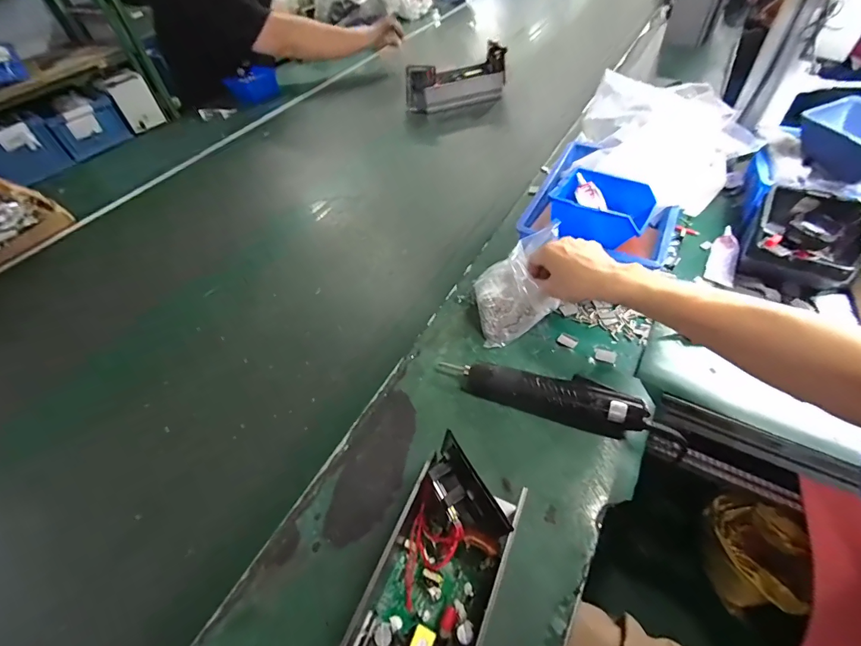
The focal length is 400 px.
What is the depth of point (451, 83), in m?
1.049
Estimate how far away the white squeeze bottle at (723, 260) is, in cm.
63.3
